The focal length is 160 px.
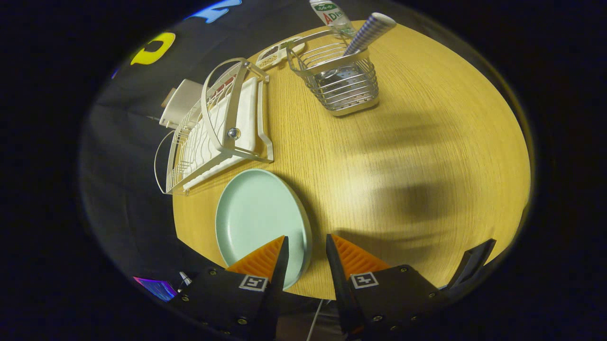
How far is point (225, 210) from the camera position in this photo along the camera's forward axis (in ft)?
0.78

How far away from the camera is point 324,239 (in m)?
0.16

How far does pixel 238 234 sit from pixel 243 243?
0.066 feet

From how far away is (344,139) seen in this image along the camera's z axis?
172 millimetres

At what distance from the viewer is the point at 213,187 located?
293 millimetres

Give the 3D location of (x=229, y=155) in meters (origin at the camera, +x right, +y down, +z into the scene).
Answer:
(-0.094, -0.029, 0.168)

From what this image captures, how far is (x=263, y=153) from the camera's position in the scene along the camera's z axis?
23.0 centimetres

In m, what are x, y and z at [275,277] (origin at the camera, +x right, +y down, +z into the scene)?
(-0.020, 0.070, 0.074)

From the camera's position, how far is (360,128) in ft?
0.54

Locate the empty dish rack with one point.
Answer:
[216, 128]

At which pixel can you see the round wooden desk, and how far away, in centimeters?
[427, 156], 12.2 centimeters

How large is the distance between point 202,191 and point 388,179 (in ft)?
1.28

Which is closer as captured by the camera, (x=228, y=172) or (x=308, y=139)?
(x=308, y=139)

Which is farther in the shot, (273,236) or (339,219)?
(273,236)

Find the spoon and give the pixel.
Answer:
(367, 33)

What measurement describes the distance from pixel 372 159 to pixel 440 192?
0.08 metres

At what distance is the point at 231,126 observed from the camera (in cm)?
15.9

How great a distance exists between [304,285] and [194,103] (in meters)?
0.66

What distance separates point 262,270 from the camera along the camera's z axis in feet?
0.26

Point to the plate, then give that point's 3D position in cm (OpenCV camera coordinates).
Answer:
(253, 215), at (-7.9, 6.5, 21.2)

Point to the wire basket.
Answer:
(339,80)

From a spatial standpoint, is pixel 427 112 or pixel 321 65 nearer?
pixel 321 65
